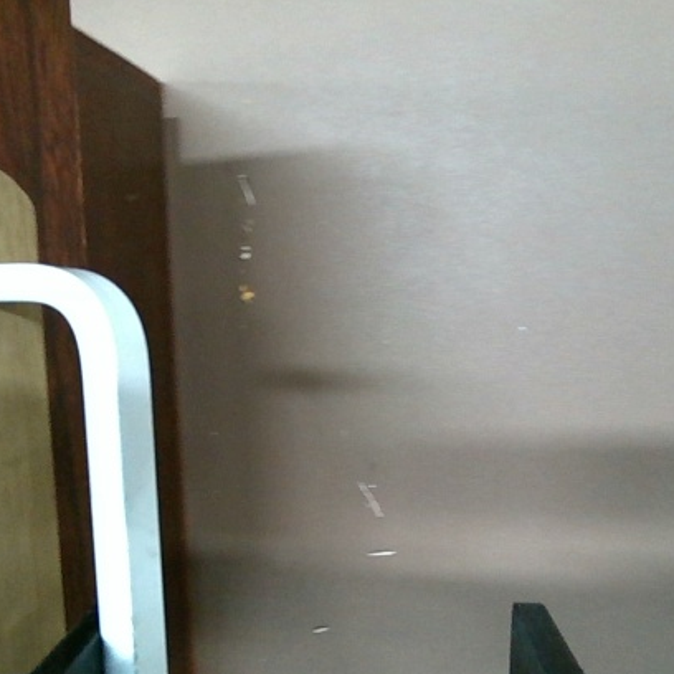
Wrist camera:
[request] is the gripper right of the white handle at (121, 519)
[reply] Yes
